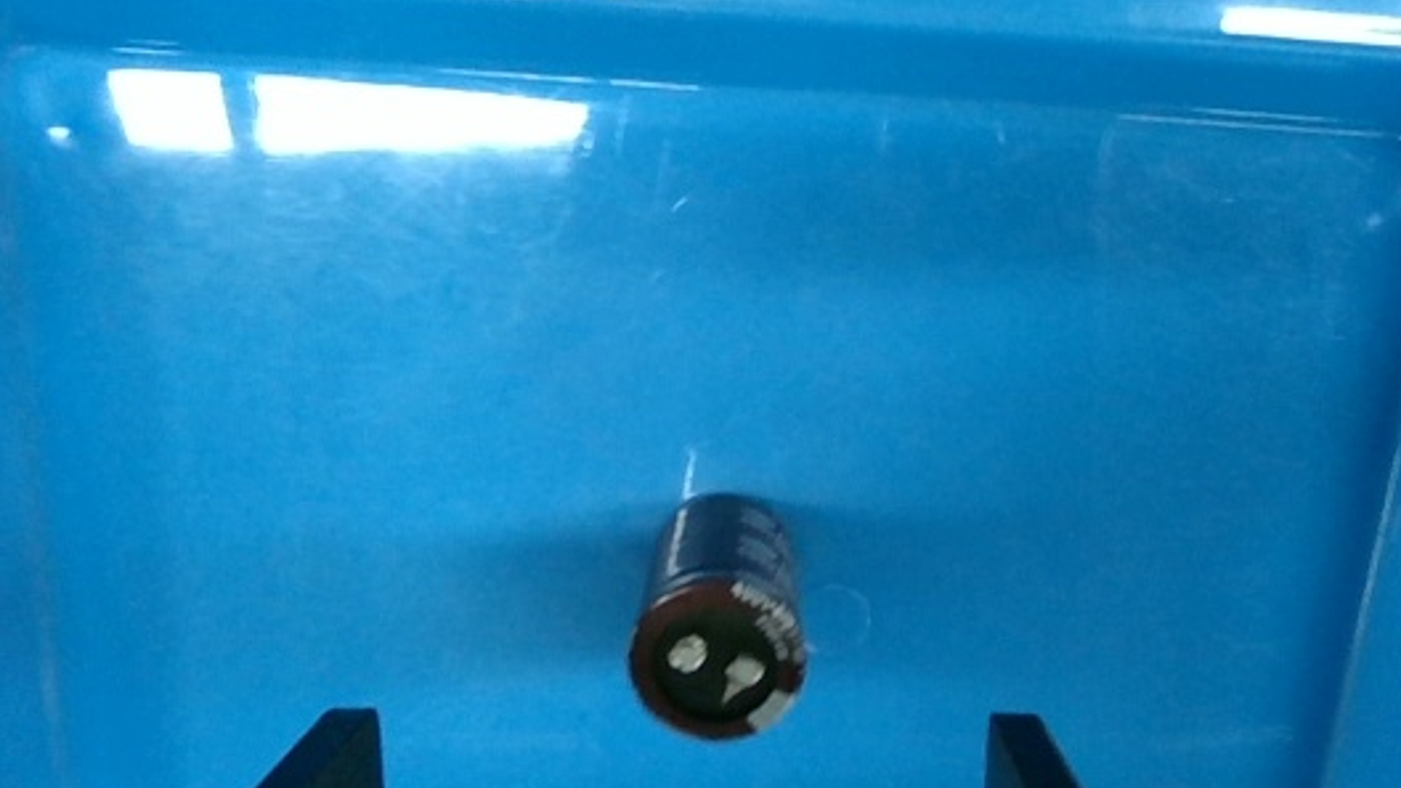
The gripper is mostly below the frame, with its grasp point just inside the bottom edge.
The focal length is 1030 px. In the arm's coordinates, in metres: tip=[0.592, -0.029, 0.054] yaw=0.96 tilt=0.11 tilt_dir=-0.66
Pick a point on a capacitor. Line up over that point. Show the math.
Capacitor: at (720, 638)
Where the gripper would land: (689, 730)
Error right in the picture ≈ 0.006 m
Error up in the picture ≈ 0.018 m
Picture right, in the arm's axes = (cos(yaw), sin(yaw)) = (cos(0.96), sin(0.96)) = (0.574, 0.819)
Picture up, in the arm's axes = (-sin(yaw), cos(yaw)) = (-0.819, 0.574)
Move = error right · picture right + error up · picture up = 0.006 · (0.574, 0.819) + 0.018 · (-0.819, 0.574) = (-0.011, 0.015) m
Target = tip + move = (0.592, -0.029) + (-0.011, 0.015) = (0.581, -0.014) m
Length of the move = √((-0.011)² + 0.015²) = 0.019 m
Already lined up (within 0.02 m)? 0.019 < 0.02, so yes
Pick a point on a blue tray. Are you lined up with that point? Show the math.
Blue tray: at (1126, 301)
Where the gripper would land: (689, 730)
Error right in the picture ≈ 0.087 m
Error up in the picture ≈ 0.069 m
Picture right, in the arm's axes = (cos(yaw), sin(yaw)) = (cos(0.96), sin(0.96)) = (0.574, 0.819)
Picture up, in the arm's axes = (-sin(yaw), cos(yaw)) = (-0.819, 0.574)
Move = error right · picture right + error up · picture up = 0.087 · (0.574, 0.819) + 0.069 · (-0.819, 0.574) = (-0.007, 0.111) m
Target = tip + move = (0.592, -0.029) + (-0.007, 0.111) = (0.585, 0.082) m
Length of the move = √((-0.007)² + 0.111²) = 0.111 m
Lined up (within 0.02 m)? 0.111 ≥ 0.02, so no
